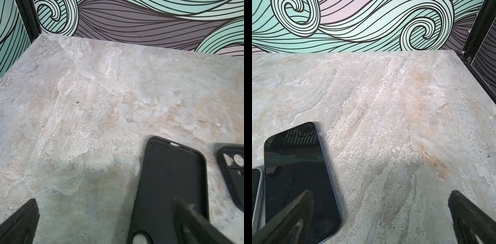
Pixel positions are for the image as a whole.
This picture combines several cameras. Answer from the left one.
How far away is the black phone case at x=171, y=186 from the hand's fingertips in m?
=> 0.11 meters
